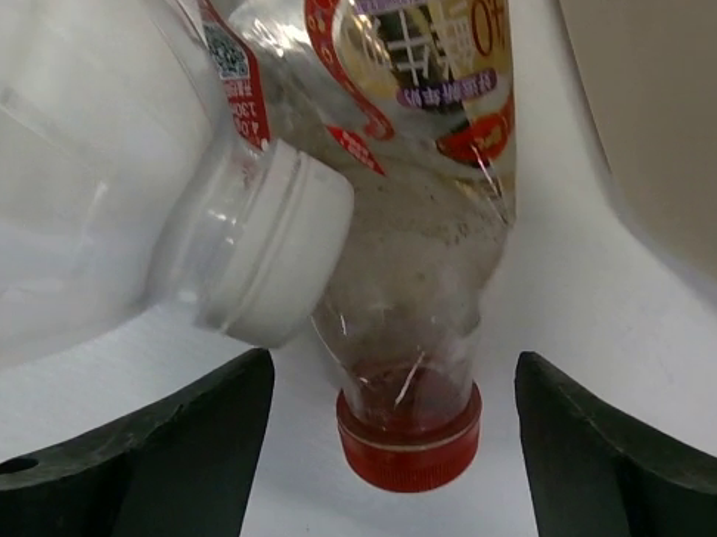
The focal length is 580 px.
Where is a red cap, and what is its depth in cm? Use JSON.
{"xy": [419, 462], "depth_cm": 14.9}
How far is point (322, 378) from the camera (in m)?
0.174
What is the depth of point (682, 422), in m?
0.213
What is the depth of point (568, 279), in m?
0.179
